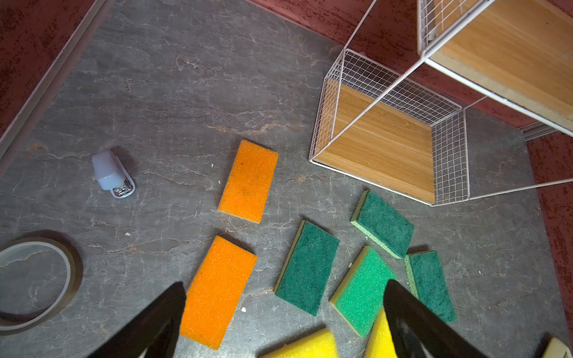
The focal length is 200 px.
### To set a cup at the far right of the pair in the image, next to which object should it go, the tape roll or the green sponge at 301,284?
the green sponge

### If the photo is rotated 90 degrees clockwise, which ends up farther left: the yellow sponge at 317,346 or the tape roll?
the yellow sponge

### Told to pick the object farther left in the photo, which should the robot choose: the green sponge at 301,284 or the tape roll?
the tape roll

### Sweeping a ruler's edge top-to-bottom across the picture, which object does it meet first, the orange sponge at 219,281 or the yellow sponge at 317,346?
the orange sponge

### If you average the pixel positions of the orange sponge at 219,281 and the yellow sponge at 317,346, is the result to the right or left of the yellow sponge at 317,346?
left

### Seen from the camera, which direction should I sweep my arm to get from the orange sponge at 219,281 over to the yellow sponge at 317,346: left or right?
right

